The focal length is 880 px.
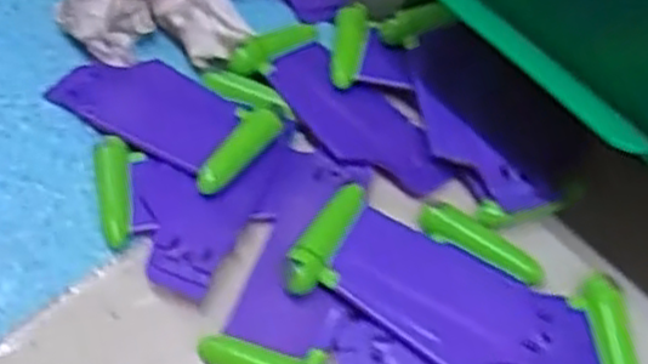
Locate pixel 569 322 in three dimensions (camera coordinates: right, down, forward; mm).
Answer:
(76, 43, 282)

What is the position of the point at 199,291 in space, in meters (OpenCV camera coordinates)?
(-0.041, 0.036, 0.288)

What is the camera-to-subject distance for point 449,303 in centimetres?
28.4

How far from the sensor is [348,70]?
0.33m

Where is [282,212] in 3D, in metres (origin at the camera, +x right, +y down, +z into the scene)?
(-0.015, 0.011, 0.308)

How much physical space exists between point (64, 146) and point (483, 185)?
15.2 cm

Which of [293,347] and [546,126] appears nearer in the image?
[293,347]

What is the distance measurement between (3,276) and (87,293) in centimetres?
3.0

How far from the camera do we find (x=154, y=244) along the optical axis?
291mm

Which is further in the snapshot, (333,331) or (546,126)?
(546,126)

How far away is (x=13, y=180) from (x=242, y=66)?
9.3 centimetres

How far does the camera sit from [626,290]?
0.29 metres

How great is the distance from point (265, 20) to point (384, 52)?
56 millimetres

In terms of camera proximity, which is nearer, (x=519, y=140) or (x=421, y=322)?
(x=421, y=322)

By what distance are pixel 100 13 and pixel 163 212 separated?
86 mm

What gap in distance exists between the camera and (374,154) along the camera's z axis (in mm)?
315

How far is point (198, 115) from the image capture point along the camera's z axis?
0.32 metres

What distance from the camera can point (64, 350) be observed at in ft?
0.92

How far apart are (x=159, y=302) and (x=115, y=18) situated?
0.380 feet

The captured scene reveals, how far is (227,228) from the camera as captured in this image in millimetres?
298

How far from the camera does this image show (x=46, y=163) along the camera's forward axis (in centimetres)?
31.8
